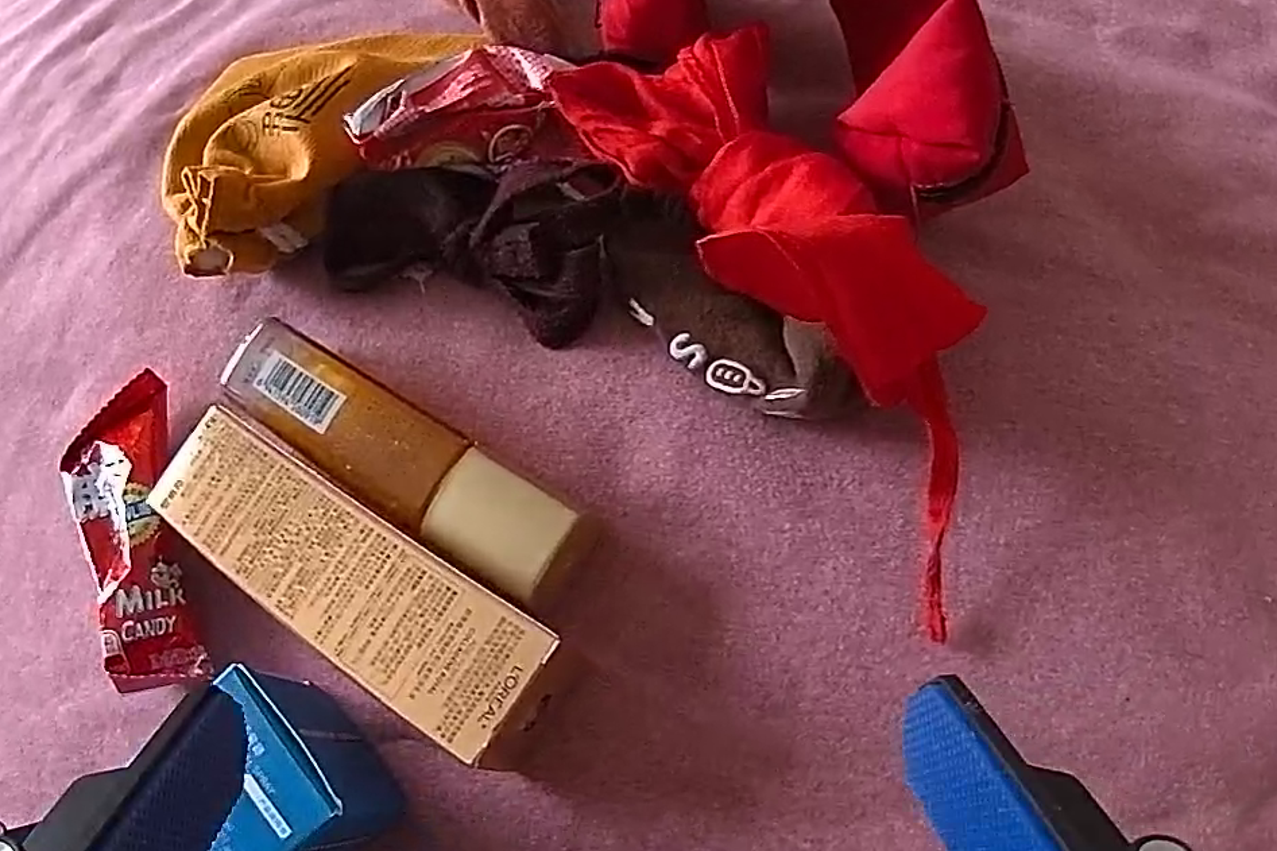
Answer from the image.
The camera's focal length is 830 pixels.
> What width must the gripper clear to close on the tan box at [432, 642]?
About 36 millimetres.
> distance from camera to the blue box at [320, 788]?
About 166 millimetres.
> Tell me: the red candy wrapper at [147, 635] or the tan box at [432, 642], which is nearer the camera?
The tan box.
